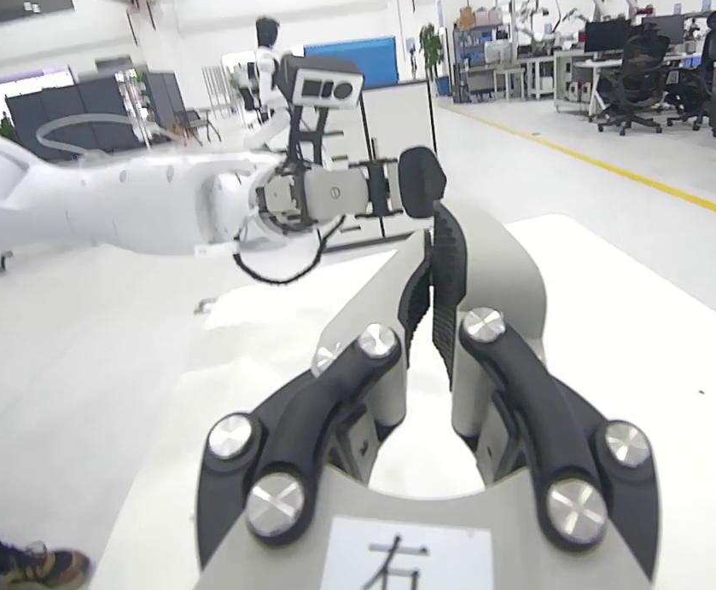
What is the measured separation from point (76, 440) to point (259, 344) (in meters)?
1.53

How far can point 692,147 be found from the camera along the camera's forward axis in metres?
2.81

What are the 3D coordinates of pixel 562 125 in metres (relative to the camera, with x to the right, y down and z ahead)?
(2.403, -1.950, 4.223)

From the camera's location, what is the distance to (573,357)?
388 mm

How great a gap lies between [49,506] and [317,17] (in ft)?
21.62

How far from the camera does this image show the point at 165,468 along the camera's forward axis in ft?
1.38

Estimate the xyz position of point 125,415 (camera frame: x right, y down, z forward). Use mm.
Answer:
(-894, 464, 1738)

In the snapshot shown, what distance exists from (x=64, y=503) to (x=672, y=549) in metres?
1.72

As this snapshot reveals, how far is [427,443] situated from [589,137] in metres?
4.33

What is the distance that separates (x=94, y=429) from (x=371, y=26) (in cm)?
634.0

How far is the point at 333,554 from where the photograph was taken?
6.0 cm

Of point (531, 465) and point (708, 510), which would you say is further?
point (708, 510)

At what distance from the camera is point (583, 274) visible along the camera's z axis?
497mm

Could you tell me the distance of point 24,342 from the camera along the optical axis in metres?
2.50

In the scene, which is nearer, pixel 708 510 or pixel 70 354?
pixel 708 510

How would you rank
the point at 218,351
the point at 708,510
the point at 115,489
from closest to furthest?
1. the point at 708,510
2. the point at 218,351
3. the point at 115,489

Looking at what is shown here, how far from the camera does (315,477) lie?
6.9 cm

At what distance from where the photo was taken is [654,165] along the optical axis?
8.727 feet

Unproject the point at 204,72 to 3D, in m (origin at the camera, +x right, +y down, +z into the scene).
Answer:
(-2.404, -3.463, 6.152)

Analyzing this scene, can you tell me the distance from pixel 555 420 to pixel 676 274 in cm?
199.4

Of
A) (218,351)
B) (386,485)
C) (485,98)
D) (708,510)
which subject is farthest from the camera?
(485,98)

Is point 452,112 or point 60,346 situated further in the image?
point 452,112

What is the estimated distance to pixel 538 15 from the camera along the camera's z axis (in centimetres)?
504.8
